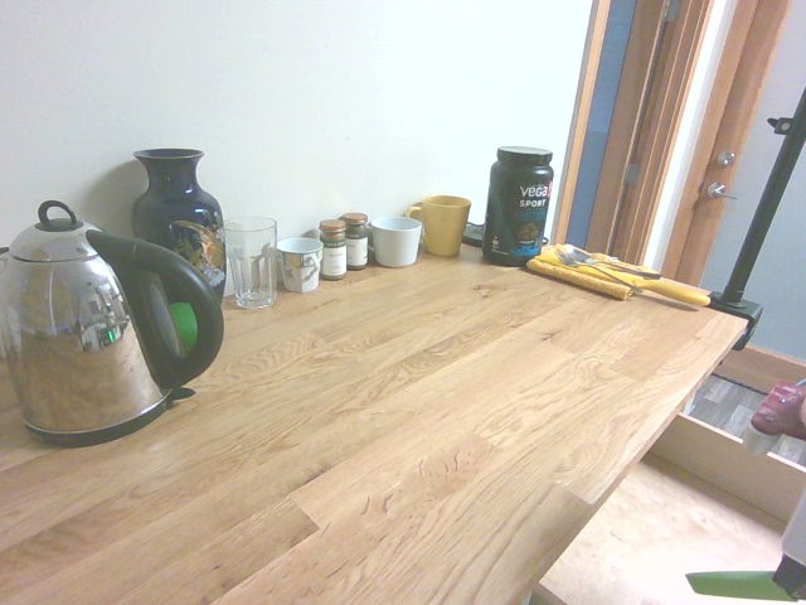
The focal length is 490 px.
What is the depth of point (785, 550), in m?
0.38
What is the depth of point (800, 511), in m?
0.37
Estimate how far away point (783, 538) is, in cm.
38.1
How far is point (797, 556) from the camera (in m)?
0.38
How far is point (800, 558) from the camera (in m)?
0.37
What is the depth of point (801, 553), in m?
0.37
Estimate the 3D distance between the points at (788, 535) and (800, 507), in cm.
2.5
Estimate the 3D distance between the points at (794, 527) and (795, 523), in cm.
0.3
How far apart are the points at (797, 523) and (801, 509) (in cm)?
1.2
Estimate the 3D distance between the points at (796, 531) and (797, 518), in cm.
1.0
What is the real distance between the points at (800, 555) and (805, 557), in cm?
0.3
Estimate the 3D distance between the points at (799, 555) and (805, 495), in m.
0.05
